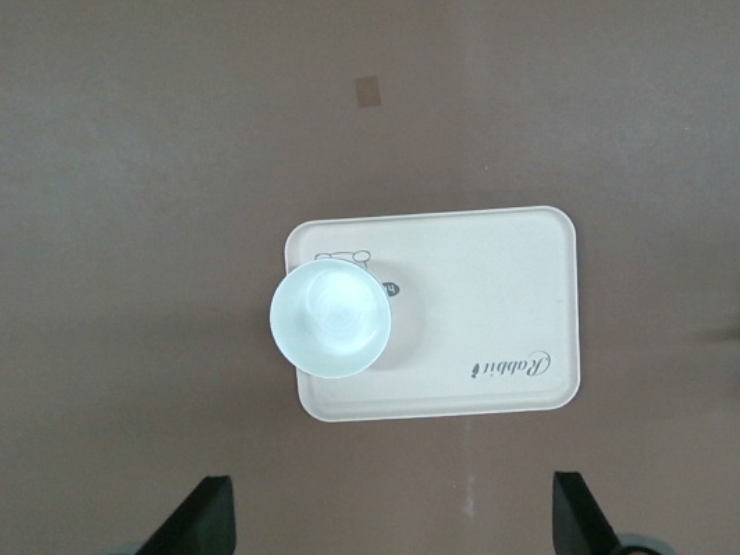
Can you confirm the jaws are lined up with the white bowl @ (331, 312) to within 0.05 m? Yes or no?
no
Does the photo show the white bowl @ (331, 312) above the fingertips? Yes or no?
Yes.
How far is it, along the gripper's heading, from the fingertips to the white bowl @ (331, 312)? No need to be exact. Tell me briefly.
Roughly 0.40 m.
